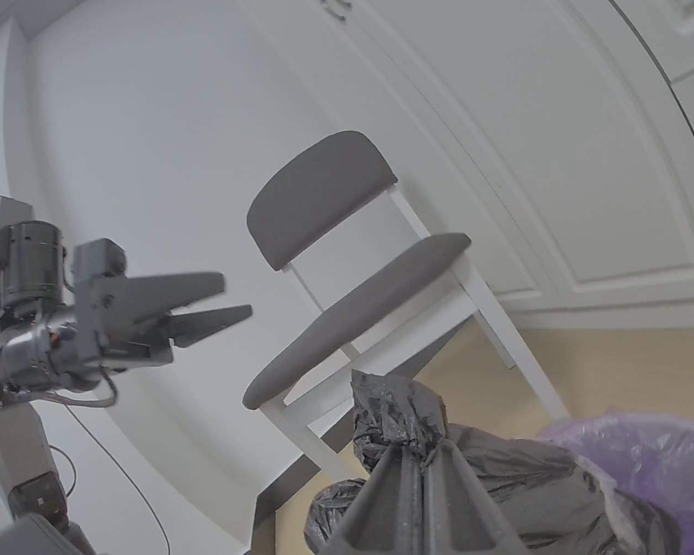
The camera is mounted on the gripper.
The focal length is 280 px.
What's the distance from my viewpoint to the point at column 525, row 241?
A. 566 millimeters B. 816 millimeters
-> A
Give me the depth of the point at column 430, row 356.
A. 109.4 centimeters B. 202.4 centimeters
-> A
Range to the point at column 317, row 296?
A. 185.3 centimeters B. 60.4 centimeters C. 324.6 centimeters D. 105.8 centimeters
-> D
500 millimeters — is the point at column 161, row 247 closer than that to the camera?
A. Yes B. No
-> B
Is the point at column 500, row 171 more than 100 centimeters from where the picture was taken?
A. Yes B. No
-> B
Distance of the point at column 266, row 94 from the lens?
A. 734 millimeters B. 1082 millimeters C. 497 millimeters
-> B
